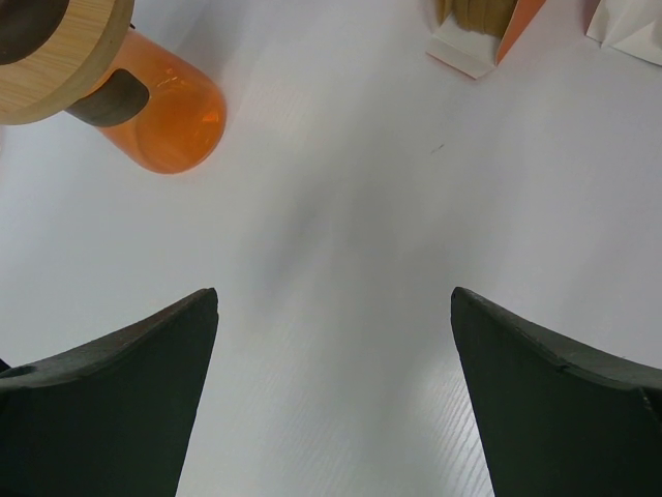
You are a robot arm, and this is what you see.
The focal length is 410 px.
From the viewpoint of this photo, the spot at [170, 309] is 119 mm away.
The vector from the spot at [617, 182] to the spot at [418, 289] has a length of 143 mm.
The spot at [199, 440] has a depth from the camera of 296 mm.
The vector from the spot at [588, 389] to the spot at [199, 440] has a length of 293 mm.
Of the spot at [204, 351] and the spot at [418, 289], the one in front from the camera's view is the spot at [204, 351].
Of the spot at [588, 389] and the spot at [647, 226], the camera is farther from the spot at [647, 226].
